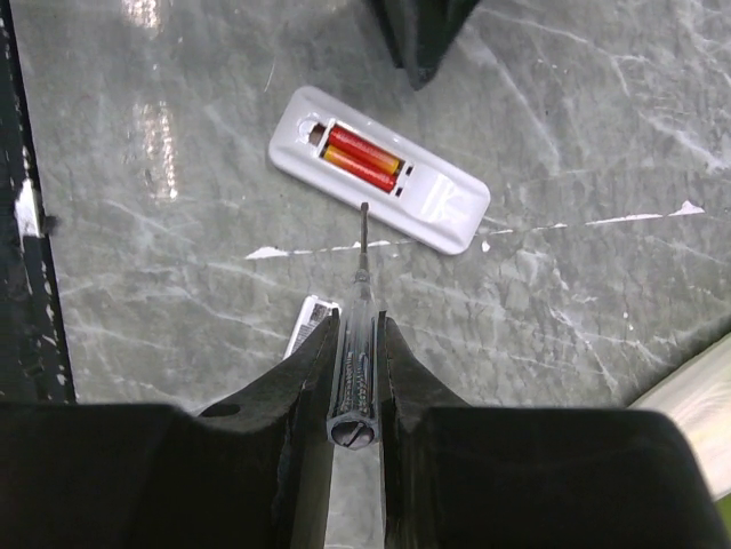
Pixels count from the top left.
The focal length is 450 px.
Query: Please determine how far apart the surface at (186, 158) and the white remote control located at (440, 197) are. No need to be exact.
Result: 15 cm
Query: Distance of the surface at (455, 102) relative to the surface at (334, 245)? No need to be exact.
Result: 12 cm
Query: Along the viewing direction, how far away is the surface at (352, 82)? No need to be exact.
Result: 27 cm
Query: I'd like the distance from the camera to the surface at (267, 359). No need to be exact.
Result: 27 cm
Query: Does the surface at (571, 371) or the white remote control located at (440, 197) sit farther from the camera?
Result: The surface at (571, 371)
